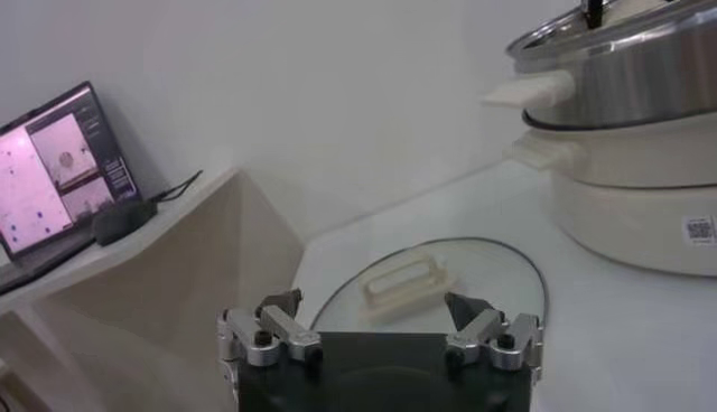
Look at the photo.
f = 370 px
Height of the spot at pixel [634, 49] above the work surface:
20.4 cm
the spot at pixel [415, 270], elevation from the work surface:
4.5 cm
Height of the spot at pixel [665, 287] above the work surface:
0.0 cm
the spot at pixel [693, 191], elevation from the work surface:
9.1 cm
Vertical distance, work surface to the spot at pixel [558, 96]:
18.3 cm
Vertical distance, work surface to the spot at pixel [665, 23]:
21.3 cm
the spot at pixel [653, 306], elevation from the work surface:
0.0 cm
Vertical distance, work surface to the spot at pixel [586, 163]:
11.6 cm
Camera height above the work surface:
27.6 cm
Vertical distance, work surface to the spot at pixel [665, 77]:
18.1 cm
